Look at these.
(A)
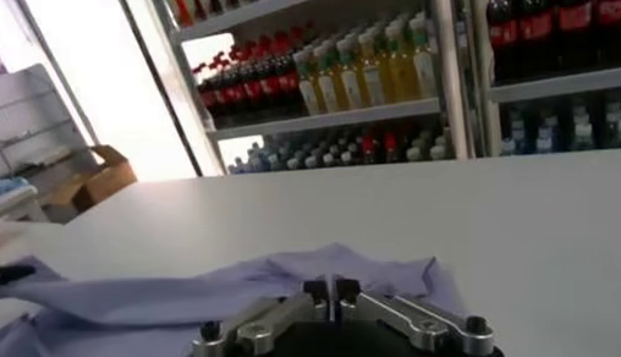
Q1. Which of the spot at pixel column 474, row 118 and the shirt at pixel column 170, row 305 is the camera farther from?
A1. the spot at pixel column 474, row 118

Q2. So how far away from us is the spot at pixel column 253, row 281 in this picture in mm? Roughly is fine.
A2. 443 millimetres

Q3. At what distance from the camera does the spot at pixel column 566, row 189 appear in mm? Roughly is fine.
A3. 417 millimetres

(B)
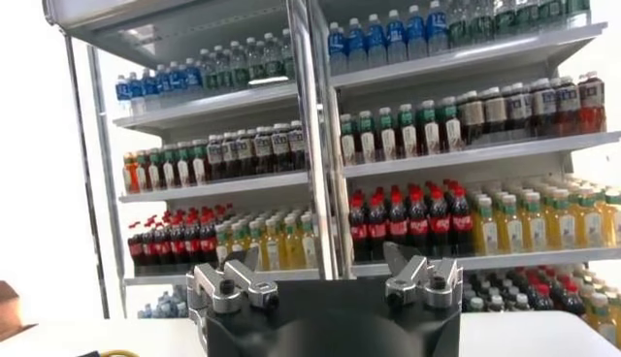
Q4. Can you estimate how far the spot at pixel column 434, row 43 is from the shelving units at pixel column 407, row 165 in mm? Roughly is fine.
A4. 450 millimetres

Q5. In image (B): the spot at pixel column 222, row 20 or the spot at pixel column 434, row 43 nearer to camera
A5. the spot at pixel column 434, row 43

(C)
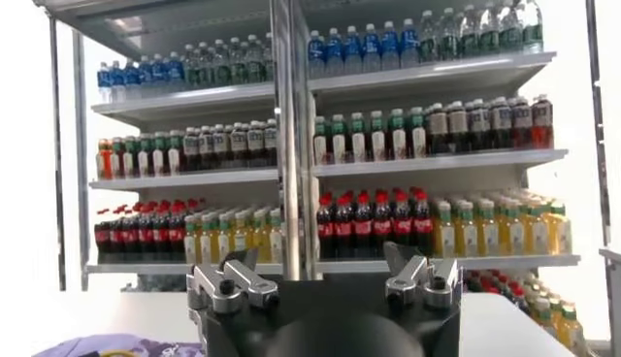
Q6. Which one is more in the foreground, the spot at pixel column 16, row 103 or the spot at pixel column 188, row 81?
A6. the spot at pixel column 188, row 81

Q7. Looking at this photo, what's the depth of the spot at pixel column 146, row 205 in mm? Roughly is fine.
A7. 1469 millimetres

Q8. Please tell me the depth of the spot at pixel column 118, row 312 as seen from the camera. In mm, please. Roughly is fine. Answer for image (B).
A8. 2175 millimetres

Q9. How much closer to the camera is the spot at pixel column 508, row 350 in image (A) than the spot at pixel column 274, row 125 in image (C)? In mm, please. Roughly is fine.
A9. 1001 millimetres

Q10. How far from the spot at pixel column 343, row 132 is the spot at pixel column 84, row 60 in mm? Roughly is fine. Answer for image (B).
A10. 1963 millimetres

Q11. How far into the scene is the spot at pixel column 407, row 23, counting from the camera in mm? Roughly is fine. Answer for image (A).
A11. 1055 millimetres

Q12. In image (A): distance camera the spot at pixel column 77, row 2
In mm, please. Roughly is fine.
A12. 2444 millimetres

